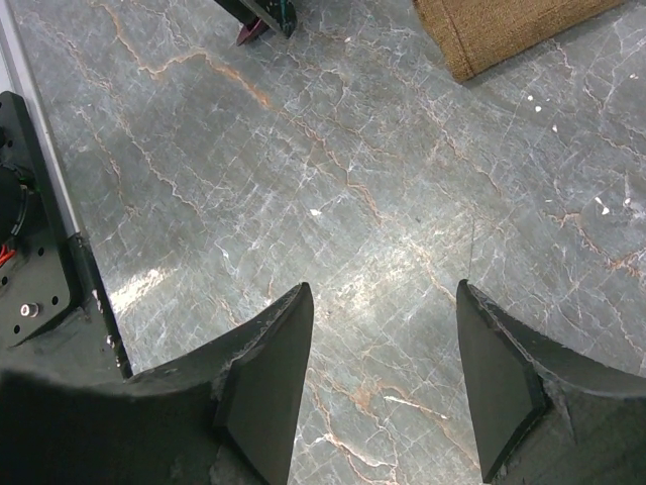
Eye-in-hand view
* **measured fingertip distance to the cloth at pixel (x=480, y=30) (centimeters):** 14.2
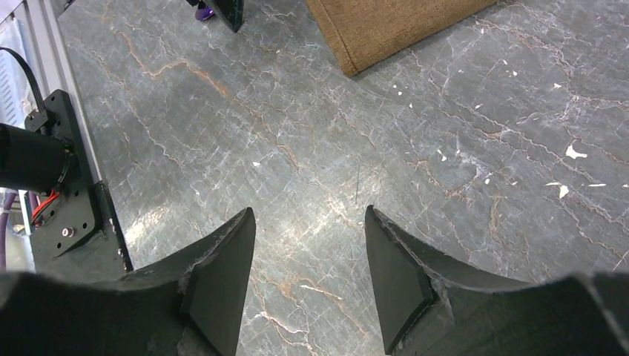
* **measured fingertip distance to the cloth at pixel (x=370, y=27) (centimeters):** 16.3
